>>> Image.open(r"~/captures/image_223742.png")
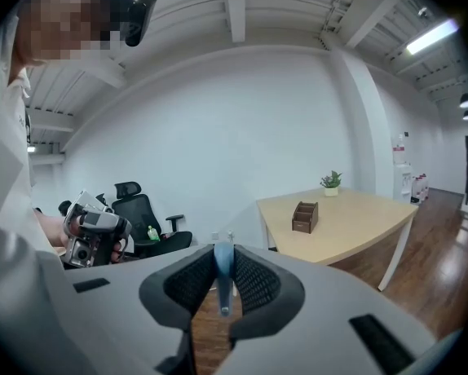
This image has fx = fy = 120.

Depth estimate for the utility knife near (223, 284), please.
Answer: about 9.8 centimeters
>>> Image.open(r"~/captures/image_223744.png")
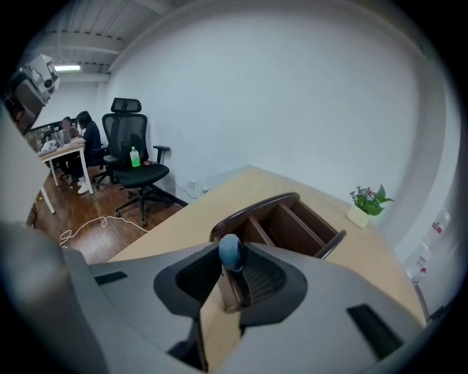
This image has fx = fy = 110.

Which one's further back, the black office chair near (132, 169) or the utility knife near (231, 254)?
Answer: the black office chair
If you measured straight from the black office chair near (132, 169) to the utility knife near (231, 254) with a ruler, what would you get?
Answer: about 135.1 centimeters
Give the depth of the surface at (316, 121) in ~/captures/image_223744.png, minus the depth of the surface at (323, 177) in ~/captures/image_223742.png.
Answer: -72.6 centimeters
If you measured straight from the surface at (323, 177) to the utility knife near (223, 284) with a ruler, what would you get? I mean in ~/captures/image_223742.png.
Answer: about 161.2 centimeters
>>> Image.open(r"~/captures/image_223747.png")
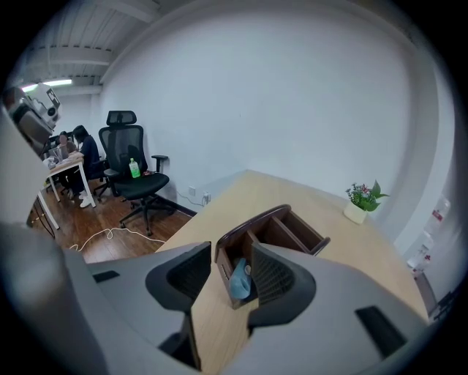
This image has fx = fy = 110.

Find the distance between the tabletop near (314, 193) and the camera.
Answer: about 64.3 centimeters
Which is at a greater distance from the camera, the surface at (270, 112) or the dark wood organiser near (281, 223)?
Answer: the surface at (270, 112)
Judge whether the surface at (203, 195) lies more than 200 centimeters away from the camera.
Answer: no
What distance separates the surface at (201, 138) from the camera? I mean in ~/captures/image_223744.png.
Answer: about 90.9 centimeters
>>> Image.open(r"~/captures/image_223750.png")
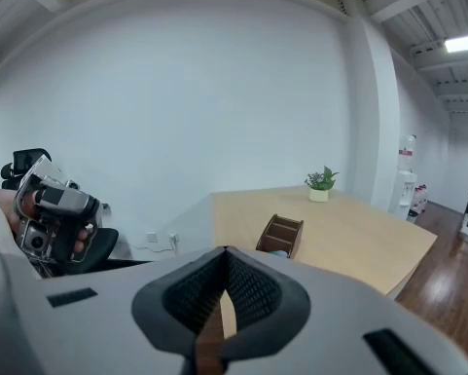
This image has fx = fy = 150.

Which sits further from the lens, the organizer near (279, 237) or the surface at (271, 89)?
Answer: the surface at (271, 89)
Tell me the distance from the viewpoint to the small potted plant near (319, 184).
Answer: about 84.0 centimeters
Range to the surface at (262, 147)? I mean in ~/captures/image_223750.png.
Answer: about 108.6 centimeters
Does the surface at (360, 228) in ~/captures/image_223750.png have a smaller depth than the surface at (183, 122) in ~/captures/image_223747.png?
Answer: yes
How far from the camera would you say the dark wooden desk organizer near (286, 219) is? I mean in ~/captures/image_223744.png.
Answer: about 14.0 centimeters
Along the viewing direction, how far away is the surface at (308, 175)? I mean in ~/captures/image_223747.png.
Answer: about 72.3 centimeters
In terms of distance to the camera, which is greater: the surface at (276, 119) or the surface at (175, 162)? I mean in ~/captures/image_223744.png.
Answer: the surface at (175, 162)
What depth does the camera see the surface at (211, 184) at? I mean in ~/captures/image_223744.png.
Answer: about 104.7 centimeters
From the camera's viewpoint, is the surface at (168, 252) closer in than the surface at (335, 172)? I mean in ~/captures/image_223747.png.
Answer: yes
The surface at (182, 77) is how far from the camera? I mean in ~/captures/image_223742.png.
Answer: about 112.6 centimeters
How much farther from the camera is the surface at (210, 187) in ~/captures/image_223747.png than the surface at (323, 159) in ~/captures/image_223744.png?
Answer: 43.6 centimeters
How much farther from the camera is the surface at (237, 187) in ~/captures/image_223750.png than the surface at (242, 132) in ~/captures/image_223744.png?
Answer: 37.9 centimeters
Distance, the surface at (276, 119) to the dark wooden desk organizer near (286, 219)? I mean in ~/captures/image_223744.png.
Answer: about 75.3 centimeters
